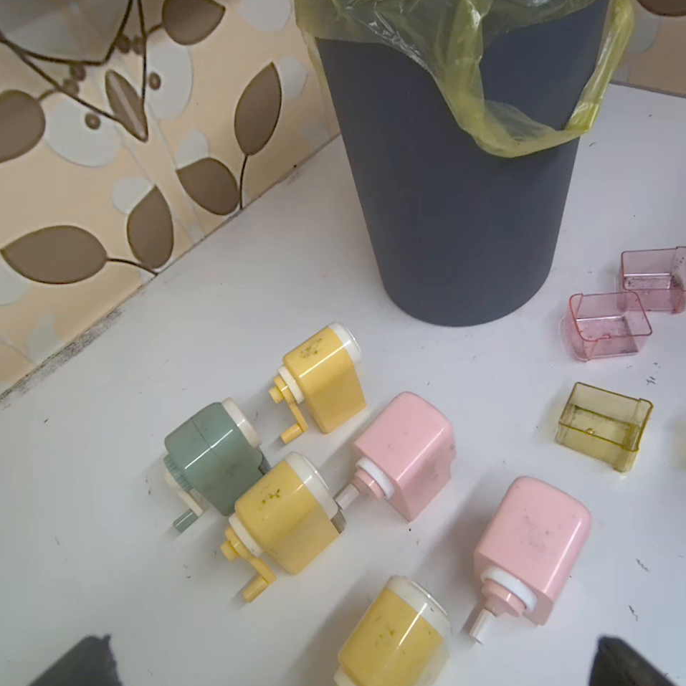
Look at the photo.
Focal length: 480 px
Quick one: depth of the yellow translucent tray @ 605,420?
40.5 cm

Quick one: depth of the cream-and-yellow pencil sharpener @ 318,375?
40.6 cm

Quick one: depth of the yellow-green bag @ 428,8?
26.6 cm

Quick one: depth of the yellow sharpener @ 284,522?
33.9 cm

